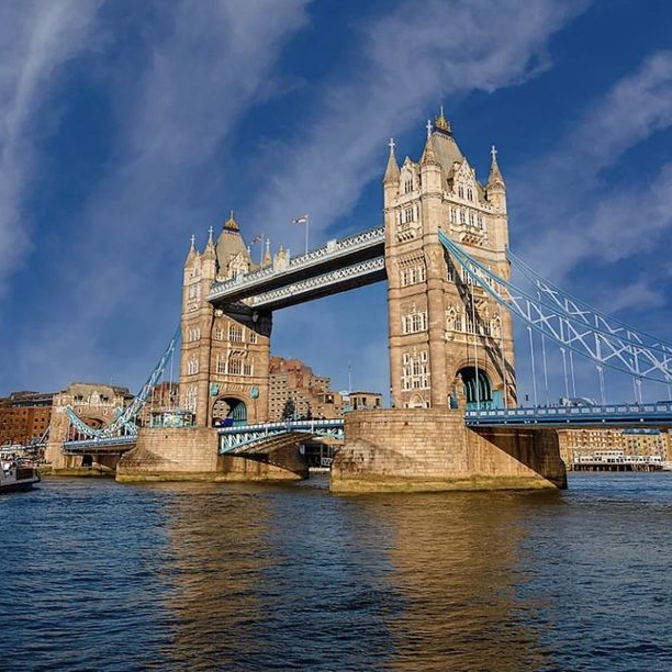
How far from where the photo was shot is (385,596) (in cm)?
1566

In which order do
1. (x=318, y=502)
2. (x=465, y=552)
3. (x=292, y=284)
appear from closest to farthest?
(x=465, y=552), (x=318, y=502), (x=292, y=284)

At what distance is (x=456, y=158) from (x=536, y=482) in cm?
2724

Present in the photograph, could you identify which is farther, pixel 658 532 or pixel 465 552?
pixel 658 532

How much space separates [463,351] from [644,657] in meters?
42.1

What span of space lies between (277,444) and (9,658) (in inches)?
2290

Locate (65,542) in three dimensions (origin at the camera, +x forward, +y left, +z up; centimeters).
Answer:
(2530, 988, -755)

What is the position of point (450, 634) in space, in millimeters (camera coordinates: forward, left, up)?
(12607, -2077, -5393)

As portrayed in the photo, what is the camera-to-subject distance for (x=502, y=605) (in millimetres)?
14888

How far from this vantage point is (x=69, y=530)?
29198 mm

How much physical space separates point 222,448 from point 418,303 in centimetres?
2808

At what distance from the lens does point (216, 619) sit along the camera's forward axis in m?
13.8

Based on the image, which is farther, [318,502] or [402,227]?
[402,227]

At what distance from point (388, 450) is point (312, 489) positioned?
16.0 metres

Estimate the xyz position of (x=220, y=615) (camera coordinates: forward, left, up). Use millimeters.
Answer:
(14122, 2355, -5679)

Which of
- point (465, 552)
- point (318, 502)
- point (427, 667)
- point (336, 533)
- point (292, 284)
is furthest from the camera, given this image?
point (292, 284)

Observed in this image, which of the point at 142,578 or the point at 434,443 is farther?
the point at 434,443

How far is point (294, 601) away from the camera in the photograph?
15361 millimetres

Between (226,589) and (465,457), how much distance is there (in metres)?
31.8

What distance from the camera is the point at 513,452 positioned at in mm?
50047

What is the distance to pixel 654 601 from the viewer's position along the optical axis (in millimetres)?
15471

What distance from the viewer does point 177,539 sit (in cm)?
2577

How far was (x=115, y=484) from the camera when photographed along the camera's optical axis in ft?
229
